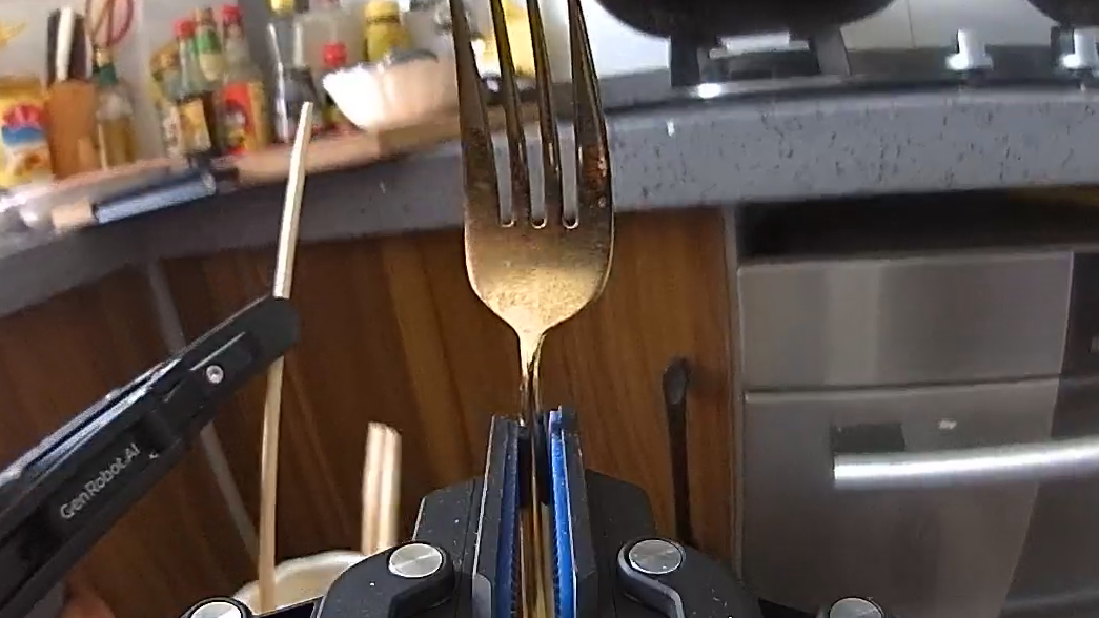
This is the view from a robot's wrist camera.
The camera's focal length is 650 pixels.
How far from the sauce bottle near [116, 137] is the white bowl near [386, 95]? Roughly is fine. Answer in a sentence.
The vector from the white bowl near [386, 95] to the sauce bottle near [116, 137] has a length of 51 cm.
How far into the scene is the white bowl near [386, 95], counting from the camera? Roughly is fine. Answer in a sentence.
The white bowl near [386, 95] lies at roughly 56 cm from the camera.
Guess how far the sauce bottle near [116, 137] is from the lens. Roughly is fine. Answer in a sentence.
From the lens, the sauce bottle near [116, 137] is about 77 cm away.
